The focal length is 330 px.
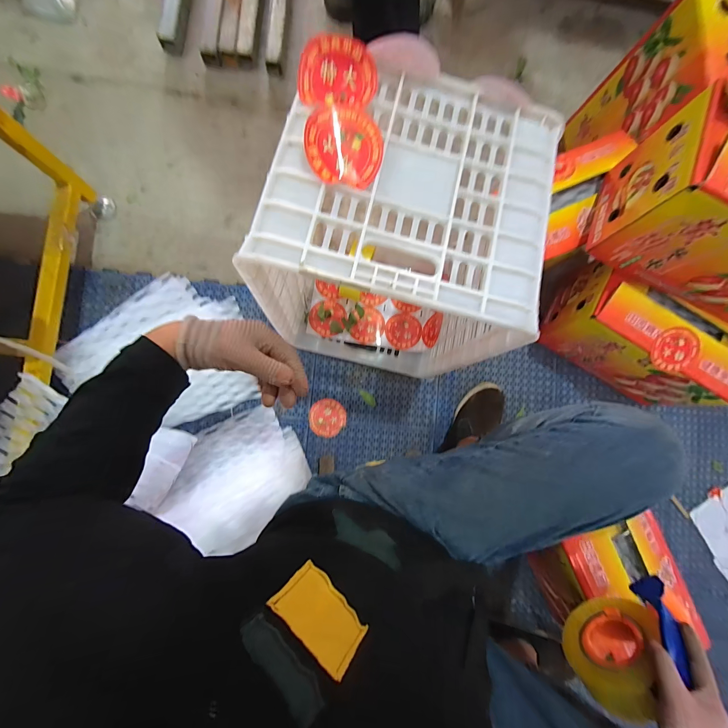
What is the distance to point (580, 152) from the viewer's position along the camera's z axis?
27.17 inches

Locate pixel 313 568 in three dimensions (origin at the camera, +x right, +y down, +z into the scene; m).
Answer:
(-0.037, 0.153, 0.247)

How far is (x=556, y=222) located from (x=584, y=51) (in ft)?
2.411

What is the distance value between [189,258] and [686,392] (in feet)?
3.842

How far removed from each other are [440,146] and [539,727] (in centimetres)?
71.2

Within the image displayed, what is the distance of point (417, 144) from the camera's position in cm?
38.7

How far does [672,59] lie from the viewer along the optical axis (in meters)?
0.605

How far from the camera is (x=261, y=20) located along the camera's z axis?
830 mm

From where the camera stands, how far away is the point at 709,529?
0.863 metres

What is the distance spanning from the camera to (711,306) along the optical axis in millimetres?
638

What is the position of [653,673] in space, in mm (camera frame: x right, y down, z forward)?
(343, 366, 390)

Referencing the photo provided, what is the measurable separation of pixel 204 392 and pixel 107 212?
20.53 inches

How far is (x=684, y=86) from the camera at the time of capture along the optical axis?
23.48 inches

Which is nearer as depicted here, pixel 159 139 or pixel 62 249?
pixel 62 249

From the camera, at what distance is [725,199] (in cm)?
44.8

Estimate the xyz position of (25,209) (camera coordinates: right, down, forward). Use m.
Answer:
(-0.824, -0.376, 0.804)

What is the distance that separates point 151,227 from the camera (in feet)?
2.676

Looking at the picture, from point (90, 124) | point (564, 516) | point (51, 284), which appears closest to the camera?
point (564, 516)

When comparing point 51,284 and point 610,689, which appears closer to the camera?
point 610,689

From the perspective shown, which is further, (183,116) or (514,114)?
(183,116)

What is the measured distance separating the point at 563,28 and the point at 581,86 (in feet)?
0.615

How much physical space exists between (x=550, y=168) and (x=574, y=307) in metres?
0.428

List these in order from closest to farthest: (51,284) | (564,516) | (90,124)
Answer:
(564,516)
(51,284)
(90,124)
